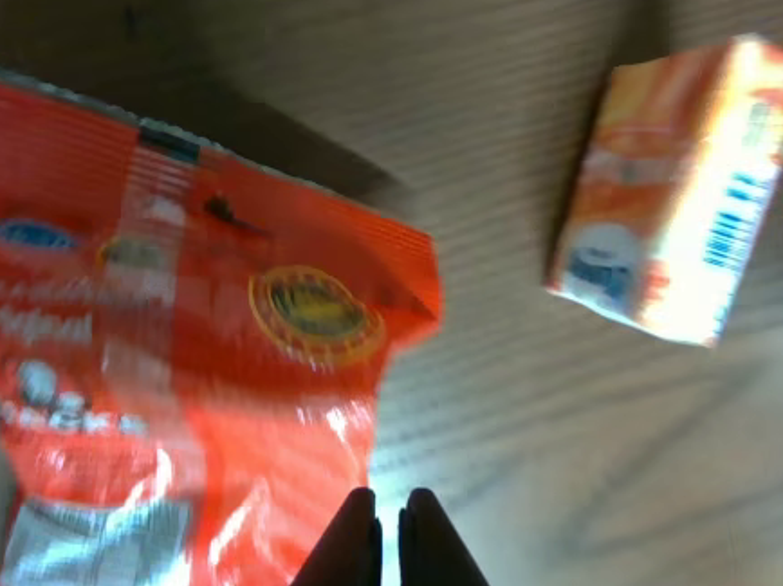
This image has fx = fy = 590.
the orange box @ column 702, row 110 physical width: 5.3 cm
camera depth of the orange box @ column 702, row 110: 13.9 cm
